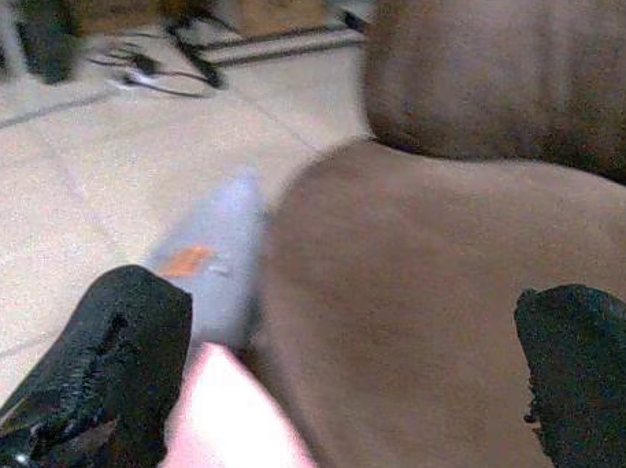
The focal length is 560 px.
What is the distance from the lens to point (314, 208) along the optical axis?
576 mm

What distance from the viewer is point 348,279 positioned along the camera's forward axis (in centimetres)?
48.5

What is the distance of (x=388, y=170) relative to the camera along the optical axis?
62.9cm

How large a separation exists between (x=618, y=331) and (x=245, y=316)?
1.554 feet

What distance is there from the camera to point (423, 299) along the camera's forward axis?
18.02 inches

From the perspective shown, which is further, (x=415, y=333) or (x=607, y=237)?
(x=607, y=237)

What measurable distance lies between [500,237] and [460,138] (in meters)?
0.184

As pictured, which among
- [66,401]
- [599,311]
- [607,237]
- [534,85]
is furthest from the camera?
[534,85]

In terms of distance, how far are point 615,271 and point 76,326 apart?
524 millimetres

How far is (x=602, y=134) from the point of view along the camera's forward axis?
65.8 cm

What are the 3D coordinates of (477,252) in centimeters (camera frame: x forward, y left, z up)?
(50.0, -14.8, -1.7)

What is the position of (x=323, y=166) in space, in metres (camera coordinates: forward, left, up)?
(0.658, -0.013, 0.079)

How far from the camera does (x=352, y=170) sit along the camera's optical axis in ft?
2.085

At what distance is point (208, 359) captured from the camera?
0.459m

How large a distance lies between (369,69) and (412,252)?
0.856 ft

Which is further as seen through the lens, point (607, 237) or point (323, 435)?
point (607, 237)

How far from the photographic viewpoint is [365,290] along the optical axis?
0.472m

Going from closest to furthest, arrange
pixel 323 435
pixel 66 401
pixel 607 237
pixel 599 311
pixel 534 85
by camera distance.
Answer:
pixel 66 401, pixel 599 311, pixel 323 435, pixel 607 237, pixel 534 85

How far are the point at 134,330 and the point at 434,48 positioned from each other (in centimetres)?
60.0

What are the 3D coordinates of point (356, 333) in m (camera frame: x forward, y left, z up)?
(0.444, -0.035, -0.080)

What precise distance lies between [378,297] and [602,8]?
1.367ft

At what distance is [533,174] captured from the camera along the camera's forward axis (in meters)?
0.655

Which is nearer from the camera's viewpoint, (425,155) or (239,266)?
(239,266)
